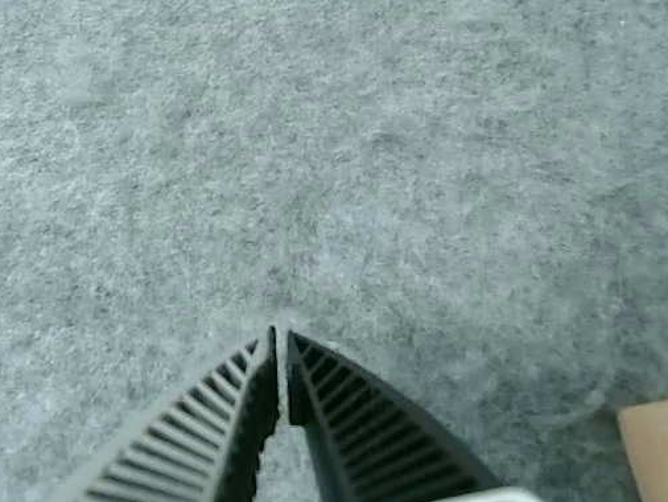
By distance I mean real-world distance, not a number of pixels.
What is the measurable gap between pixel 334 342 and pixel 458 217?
5.2 cm

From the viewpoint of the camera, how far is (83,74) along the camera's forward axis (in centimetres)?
24.3

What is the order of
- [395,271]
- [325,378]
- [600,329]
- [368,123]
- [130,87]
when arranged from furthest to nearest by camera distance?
[130,87] → [368,123] → [395,271] → [600,329] → [325,378]

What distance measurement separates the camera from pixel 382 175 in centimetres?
18.8

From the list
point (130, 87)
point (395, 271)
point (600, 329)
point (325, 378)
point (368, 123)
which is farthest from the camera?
point (130, 87)

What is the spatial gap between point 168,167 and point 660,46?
164 mm

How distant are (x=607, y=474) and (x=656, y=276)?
0.169 feet

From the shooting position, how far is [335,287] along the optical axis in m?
0.176

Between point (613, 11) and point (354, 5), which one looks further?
point (354, 5)

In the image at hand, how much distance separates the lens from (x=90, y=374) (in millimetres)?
185

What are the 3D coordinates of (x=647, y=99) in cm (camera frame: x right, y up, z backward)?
(9.2, 4.4, -17.5)

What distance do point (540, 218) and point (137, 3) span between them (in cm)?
19.1

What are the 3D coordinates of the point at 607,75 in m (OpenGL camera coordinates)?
(0.084, 0.053, -0.182)

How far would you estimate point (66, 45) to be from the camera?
0.253m

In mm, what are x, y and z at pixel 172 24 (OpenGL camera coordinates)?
(-65, 92, -243)

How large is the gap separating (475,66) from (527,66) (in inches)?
0.64

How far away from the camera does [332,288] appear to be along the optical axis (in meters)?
0.176

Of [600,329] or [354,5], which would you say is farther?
[354,5]

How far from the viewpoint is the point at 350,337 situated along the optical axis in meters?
0.168

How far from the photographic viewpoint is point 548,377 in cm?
15.1

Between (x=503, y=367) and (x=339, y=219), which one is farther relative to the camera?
(x=339, y=219)

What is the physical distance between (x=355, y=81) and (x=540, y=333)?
4.17 inches

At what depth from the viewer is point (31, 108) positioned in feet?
0.796
